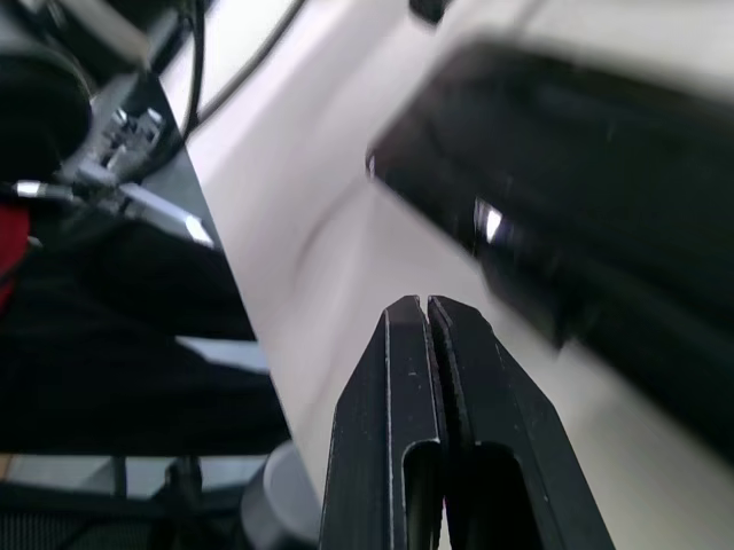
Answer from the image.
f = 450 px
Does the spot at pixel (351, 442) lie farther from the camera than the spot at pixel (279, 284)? no
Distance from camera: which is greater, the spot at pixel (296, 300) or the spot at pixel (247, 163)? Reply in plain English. The spot at pixel (247, 163) is more distant.
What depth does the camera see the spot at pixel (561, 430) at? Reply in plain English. That's 2.4 inches.
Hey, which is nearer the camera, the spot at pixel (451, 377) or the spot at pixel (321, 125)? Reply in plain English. The spot at pixel (451, 377) sits closer.
